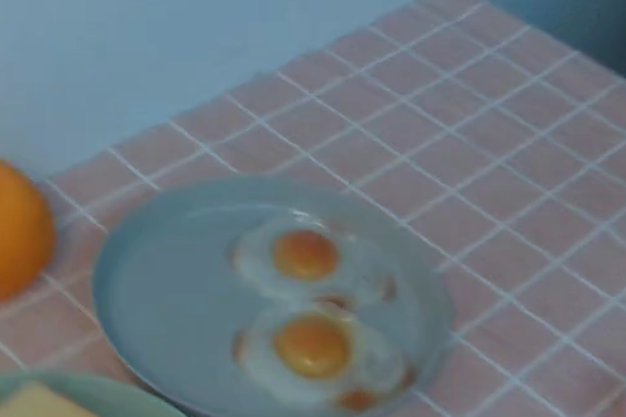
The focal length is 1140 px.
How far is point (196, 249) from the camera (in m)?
0.685
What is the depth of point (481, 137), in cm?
82.1
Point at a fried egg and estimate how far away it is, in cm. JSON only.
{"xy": [311, 354], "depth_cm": 63.2}
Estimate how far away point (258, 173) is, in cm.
73.4
